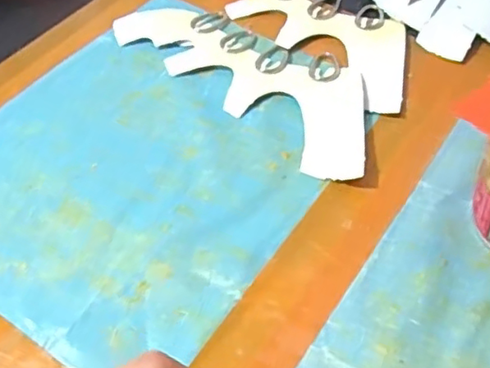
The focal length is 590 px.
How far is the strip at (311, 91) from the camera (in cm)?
40.1
